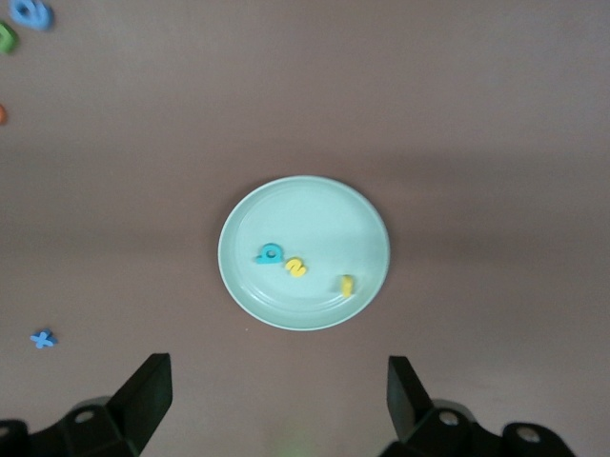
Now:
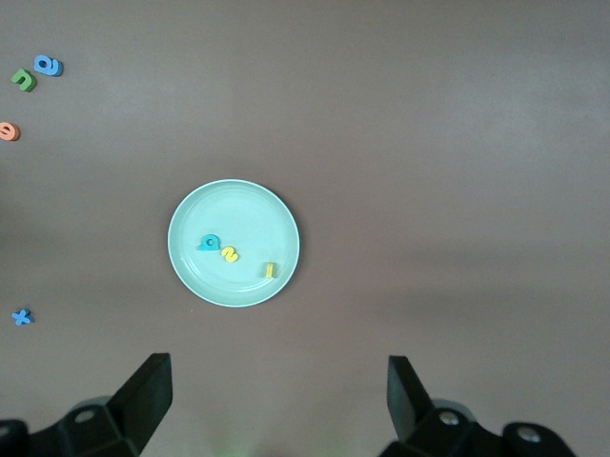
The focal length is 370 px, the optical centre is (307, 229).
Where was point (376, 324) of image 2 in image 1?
[471, 343]
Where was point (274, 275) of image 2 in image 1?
[352, 292]
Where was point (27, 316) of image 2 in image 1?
[48, 338]
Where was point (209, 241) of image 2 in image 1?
[269, 252]
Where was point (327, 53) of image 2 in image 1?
out of view
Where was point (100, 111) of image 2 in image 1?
[114, 81]
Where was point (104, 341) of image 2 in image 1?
hidden
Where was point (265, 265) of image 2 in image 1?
[341, 279]
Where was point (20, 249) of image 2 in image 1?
[29, 264]
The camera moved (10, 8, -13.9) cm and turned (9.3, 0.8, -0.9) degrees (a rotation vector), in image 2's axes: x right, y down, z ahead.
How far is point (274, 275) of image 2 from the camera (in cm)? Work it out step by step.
In image 1: (352, 292)
Lens distortion: small
Corrected for the turn = (352, 292) rotated by (-9.3, -0.8, 0.9) degrees = (347, 357)
Parallax in y = 357 - 275 = 82 px
Pixels from centre = 357 - 229 = 128 px
Depth = (focal length * move down - pixels from centre * move ahead) / parallax = (370 * 8 - 128 * (-13.9)) / 82 = (2960 - (-1779.2)) / 82 = 4739.2 / 82 = 57.8 cm
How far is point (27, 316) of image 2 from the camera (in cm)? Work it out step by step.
In image 1: (48, 338)
Lens distortion: small
Corrected for the turn = (48, 338) rotated by (-9.3, -0.8, 0.9) degrees = (21, 404)
Parallax in y = 404 - 316 = 88 px
Pixels from centre = 404 - 229 = 175 px
Depth = (focal length * move down - pixels from centre * move ahead) / parallax = (370 * 8 - 175 * (-13.9)) / 88 = (2960 - (-2432.5)) / 88 = 5392.5 / 88 = 61.3 cm
